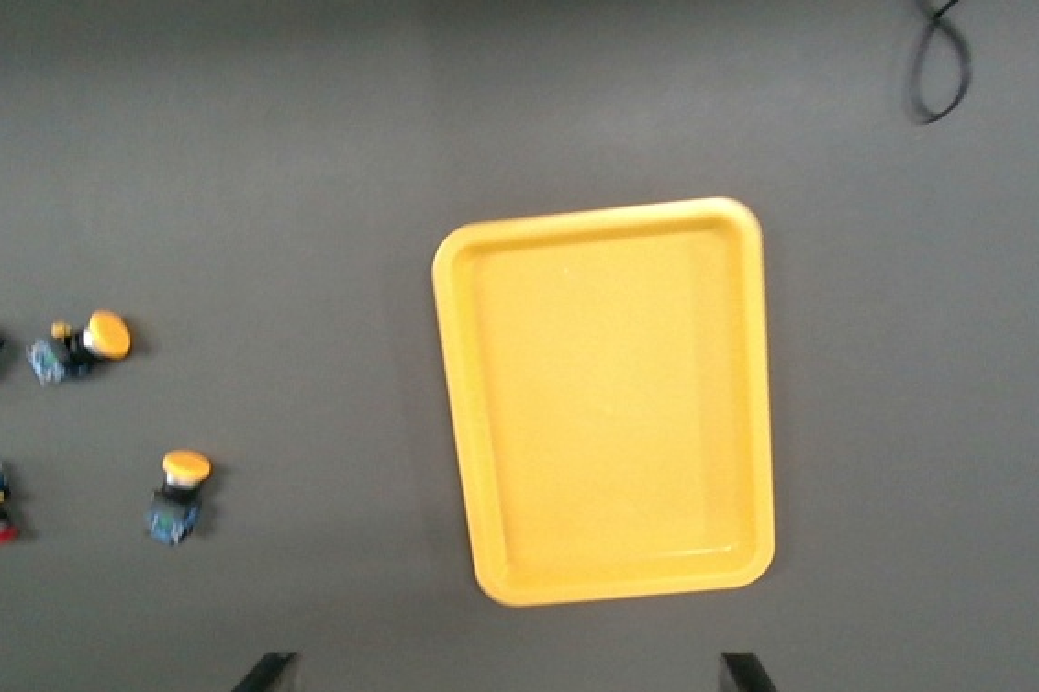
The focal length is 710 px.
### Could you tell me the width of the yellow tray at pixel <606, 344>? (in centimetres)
It measures about 26.4 centimetres.

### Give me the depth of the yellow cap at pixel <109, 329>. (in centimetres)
61.5 centimetres or so.

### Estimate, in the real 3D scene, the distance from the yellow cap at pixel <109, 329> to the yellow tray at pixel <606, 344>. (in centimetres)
roughly 43.4 centimetres

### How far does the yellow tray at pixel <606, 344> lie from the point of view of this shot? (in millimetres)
The camera is 615 millimetres from the yellow tray at pixel <606, 344>.

